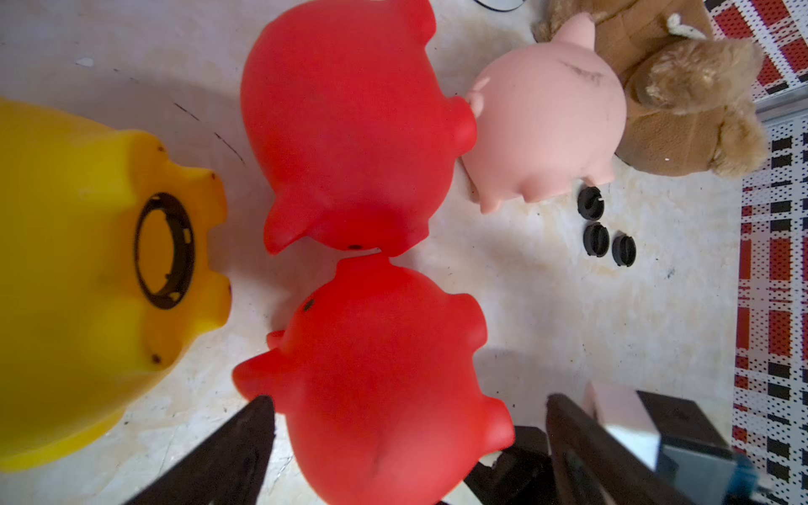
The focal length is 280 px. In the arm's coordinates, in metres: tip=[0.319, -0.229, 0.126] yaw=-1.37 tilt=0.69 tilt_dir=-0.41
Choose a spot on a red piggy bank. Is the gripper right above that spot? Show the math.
Red piggy bank: pixel (366, 372)
Spot straight below the gripper: (393, 396)
Gap right in the image ≈ -0.010 m
Gap up in the image ≈ 0.008 m
Image right, in the arm's axes = (cos(yaw), sin(yaw)) = (cos(-1.37), sin(-1.37)) = (0.199, -0.980)
Image up, in the arm's axes = (-sin(yaw), cos(yaw)) = (0.980, 0.199)
Move = gap right × image right + gap up × image up = -0.010 × (0.199, -0.980) + 0.008 × (0.980, 0.199) = (0.006, 0.011) m
Target = tip + move = (0.319, -0.229) + (0.006, 0.011) = (0.325, -0.218) m
Length of the move = √(0.006² + 0.011²) = 0.013 m
Lined up (within 0.02 m)? 0.013 < 0.02, so yes
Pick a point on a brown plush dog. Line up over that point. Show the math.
Brown plush dog: pixel (694, 128)
Spot straight below the gripper: (393, 396)
Gap right in the image ≈ 0.299 m
Gap up in the image ≈ 0.165 m
Image right, in the arm's axes = (cos(yaw), sin(yaw)) = (cos(-1.37), sin(-1.37)) = (0.199, -0.980)
Image up, in the arm's axes = (-sin(yaw), cos(yaw)) = (0.980, 0.199)
Move = gap right × image right + gap up × image up = 0.299 × (0.199, -0.980) + 0.165 × (0.980, 0.199) = (0.221, -0.260) m
Target = tip + move = (0.319, -0.229) + (0.221, -0.260) = (0.540, -0.489) m
Length of the move = √(0.221² + (-0.260)²) = 0.341 m
Lined up before moving (within 0.02 m)? 0.341 ≥ 0.02, so no
